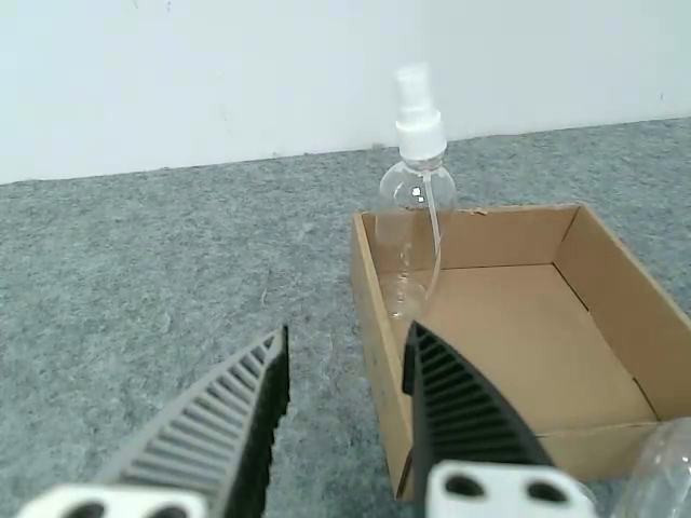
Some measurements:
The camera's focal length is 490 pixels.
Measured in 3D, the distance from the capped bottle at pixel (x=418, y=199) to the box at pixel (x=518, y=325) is 5 inches.
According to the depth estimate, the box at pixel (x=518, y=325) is 14 inches from the camera.
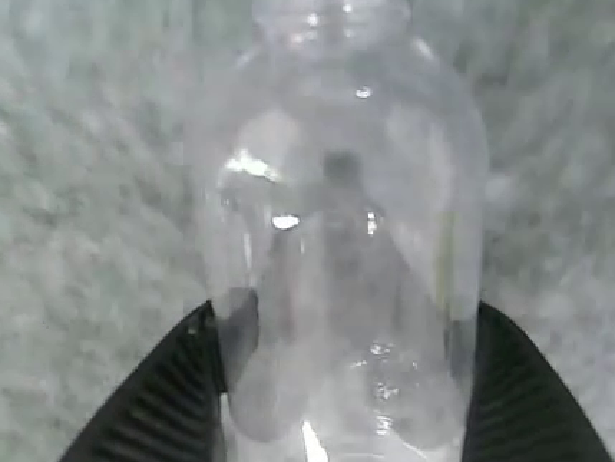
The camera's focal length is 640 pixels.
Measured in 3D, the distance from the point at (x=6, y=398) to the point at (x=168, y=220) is 3 inches.
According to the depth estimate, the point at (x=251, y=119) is 5 inches from the camera.
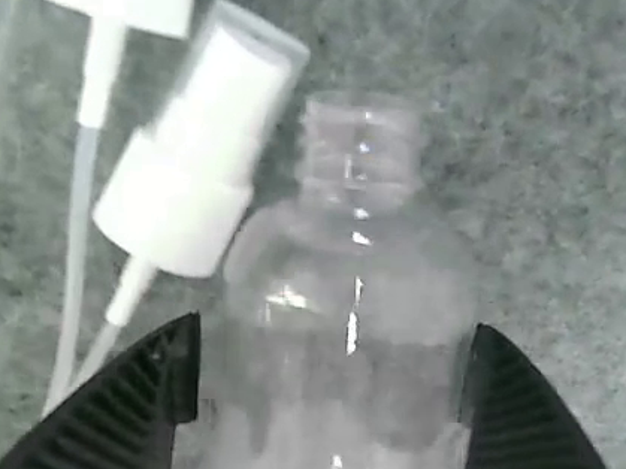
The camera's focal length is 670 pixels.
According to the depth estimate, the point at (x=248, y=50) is 4 inches from the camera.
